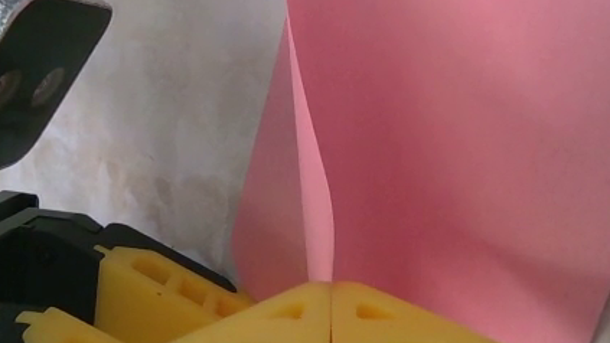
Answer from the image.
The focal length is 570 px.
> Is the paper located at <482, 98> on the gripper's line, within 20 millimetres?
No.
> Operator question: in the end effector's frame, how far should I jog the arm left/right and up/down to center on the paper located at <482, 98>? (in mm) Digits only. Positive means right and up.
28, 25
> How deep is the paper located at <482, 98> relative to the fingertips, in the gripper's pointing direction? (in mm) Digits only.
29
